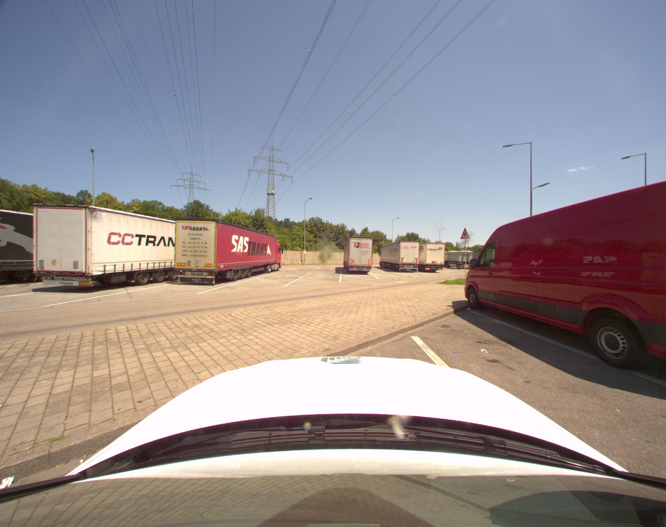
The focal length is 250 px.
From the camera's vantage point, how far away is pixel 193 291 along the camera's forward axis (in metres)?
12.8

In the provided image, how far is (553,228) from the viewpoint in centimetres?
480

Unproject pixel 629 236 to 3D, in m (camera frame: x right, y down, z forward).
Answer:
(4.01, -0.35, 3.42)

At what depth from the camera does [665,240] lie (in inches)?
119

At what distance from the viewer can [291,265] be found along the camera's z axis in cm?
4605

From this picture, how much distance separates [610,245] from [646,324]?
3.82ft

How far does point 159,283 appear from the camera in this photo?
51.9 ft

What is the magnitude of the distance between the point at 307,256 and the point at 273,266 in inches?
880

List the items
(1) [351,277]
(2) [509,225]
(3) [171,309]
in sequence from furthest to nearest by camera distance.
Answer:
(1) [351,277]
(3) [171,309]
(2) [509,225]

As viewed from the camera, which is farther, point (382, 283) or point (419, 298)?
point (382, 283)

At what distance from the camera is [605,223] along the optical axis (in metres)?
3.79

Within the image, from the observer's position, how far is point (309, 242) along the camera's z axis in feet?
175

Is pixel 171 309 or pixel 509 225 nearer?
pixel 509 225

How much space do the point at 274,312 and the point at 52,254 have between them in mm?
12442

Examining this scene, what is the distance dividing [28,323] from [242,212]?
1678 inches

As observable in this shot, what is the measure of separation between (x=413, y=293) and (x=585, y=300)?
692 centimetres

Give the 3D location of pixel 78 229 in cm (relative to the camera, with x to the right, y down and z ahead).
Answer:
(-1184, -146, 1139)

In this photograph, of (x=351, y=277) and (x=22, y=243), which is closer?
(x=22, y=243)

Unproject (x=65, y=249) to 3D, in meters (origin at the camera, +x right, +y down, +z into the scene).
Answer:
(-12.50, -0.56, 11.45)

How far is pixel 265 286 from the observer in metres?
15.5

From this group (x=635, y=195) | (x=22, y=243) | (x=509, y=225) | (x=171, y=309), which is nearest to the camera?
(x=635, y=195)

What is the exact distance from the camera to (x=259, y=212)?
45746mm

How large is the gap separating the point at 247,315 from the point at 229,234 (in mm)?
11929
